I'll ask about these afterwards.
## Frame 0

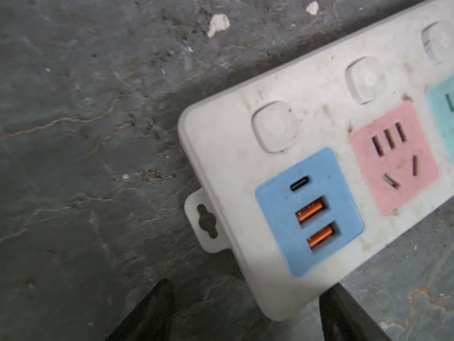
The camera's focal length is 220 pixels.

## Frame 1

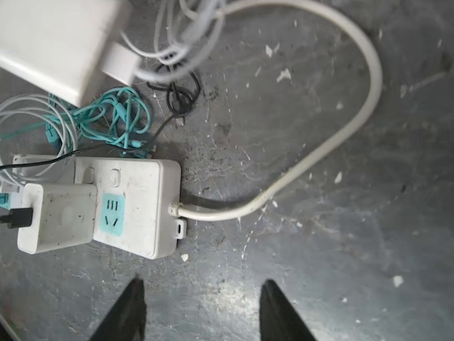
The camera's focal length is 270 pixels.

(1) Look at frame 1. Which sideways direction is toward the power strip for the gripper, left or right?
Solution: Left
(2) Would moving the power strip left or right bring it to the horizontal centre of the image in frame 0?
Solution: Left
